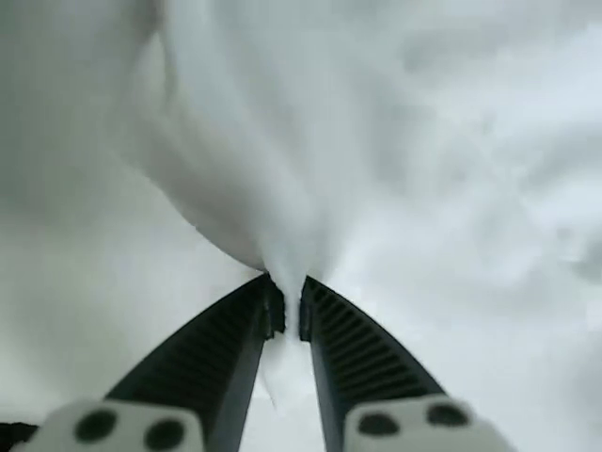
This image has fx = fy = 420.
camera-to-white shirt @ (x=376, y=142) distance ... 119 mm
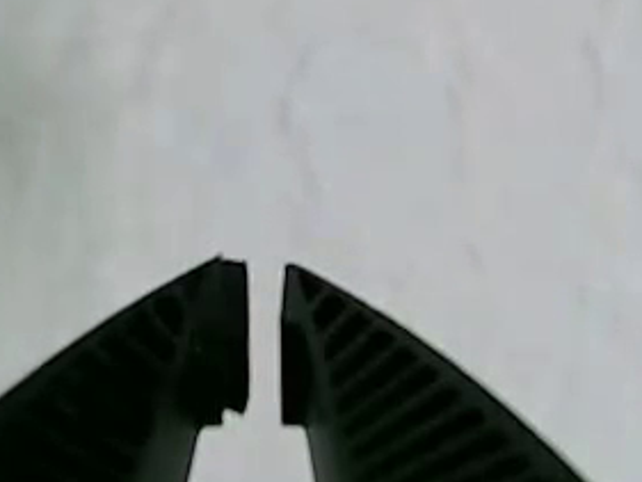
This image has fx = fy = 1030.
camera-to-spot at (x=204, y=254) distance ... 224 mm
